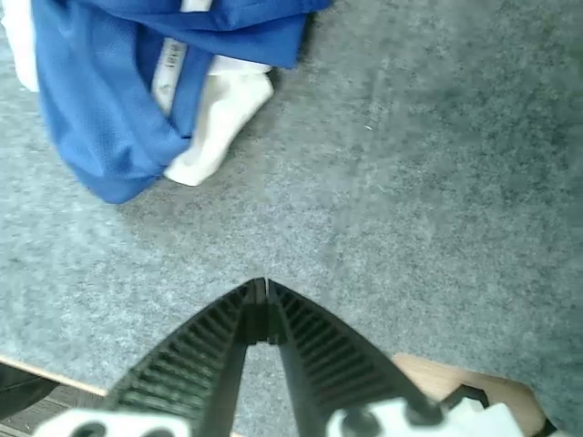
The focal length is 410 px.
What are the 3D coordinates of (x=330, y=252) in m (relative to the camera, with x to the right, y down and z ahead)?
(0.025, 0.020, 0.252)

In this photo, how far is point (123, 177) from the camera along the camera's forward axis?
0.739ft

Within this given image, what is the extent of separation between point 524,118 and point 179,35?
7.26 inches

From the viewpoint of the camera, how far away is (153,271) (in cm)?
27.7

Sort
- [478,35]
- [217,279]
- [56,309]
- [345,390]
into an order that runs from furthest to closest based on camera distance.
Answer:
[56,309]
[217,279]
[478,35]
[345,390]

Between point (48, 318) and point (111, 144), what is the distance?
0.159 meters

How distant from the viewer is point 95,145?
21.6 centimetres

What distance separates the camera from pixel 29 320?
0.989 ft

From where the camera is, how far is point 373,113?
0.236 meters

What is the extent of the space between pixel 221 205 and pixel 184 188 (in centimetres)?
2.7

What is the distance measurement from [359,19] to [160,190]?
0.158m

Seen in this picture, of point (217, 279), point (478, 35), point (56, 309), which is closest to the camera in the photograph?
point (478, 35)

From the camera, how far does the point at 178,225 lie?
0.883 ft

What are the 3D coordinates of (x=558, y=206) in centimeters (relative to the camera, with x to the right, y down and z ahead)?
(14.6, -0.8, 22.4)

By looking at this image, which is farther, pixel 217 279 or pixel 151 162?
pixel 217 279

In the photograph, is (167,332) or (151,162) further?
(167,332)

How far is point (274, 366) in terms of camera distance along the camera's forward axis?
272mm

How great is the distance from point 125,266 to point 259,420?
0.456 ft

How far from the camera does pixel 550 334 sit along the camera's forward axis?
0.762 feet

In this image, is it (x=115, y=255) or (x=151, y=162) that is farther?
(x=115, y=255)

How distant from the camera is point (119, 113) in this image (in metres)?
0.215

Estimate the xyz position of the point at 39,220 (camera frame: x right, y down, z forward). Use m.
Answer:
(-0.175, 0.001, 0.288)

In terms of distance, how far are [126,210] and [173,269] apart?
0.164 feet
